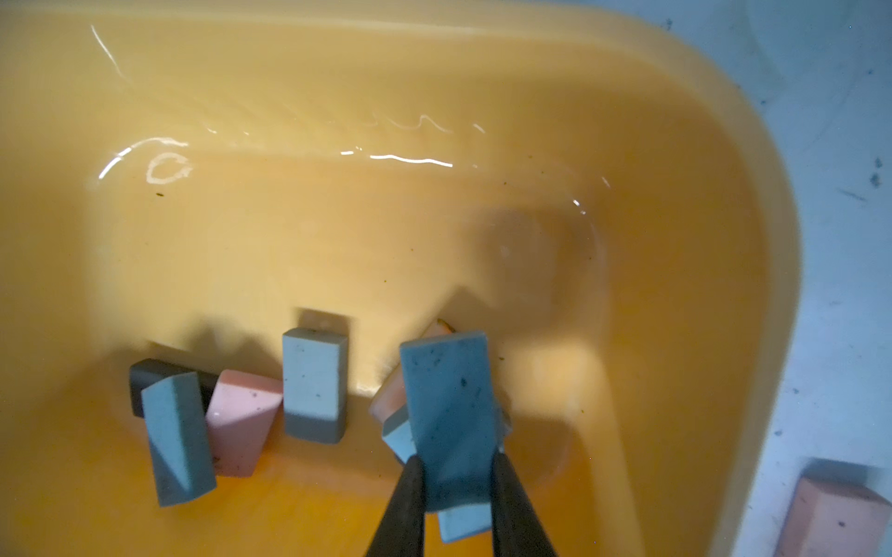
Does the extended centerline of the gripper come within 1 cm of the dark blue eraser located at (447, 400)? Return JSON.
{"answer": false}

